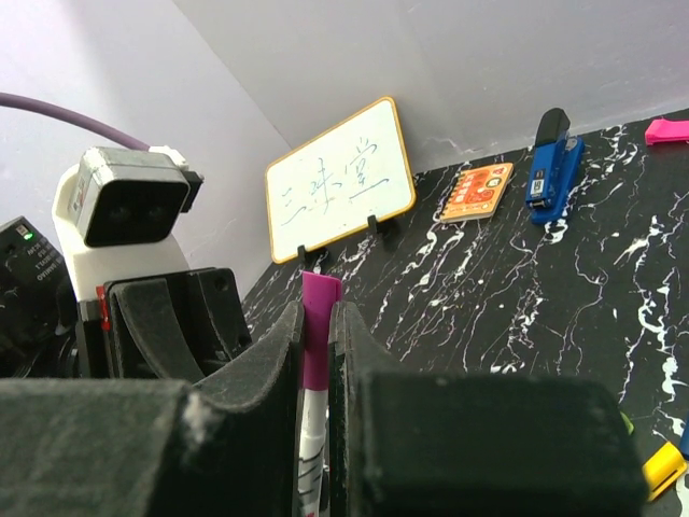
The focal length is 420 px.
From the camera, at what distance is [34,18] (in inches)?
25.53

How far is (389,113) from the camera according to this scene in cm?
68.9

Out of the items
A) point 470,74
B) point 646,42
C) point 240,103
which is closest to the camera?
point 646,42

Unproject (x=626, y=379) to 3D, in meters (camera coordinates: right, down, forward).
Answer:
(0.204, 0.085, 0.305)

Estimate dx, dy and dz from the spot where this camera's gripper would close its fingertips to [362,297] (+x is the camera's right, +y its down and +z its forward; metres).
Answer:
(0.031, 0.032, 0.434)

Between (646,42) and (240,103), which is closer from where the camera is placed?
(646,42)

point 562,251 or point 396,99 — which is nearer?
point 562,251

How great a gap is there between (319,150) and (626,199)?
0.498 meters

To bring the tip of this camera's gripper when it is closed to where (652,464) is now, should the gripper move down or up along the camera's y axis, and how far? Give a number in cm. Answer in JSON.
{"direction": "down", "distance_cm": 10.5}

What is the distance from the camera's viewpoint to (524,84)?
1.858ft

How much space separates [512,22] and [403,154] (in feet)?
0.735

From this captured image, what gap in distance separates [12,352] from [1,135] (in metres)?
0.557

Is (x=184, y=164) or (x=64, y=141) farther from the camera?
(x=64, y=141)

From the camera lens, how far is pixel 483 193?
1.859 ft

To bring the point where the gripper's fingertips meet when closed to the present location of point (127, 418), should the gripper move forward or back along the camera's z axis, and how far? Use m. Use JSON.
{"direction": "back", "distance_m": 0.118}

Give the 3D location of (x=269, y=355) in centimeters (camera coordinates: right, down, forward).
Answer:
(-1.7, 2.0, 9.3)

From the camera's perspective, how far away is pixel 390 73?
67.3cm

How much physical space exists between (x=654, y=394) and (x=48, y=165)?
31.77 inches

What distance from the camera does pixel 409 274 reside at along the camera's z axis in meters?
0.557

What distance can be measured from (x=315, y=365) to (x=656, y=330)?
30.0 cm

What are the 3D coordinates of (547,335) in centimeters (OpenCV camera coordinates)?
(17.7, 6.4, 37.0)

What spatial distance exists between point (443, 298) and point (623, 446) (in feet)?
1.518

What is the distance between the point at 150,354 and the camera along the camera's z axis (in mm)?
174

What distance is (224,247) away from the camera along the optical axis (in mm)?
838

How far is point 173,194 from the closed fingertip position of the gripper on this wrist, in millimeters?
102

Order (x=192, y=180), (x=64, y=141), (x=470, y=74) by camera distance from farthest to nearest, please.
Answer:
(x=64, y=141) → (x=470, y=74) → (x=192, y=180)

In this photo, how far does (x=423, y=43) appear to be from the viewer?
60.5 cm
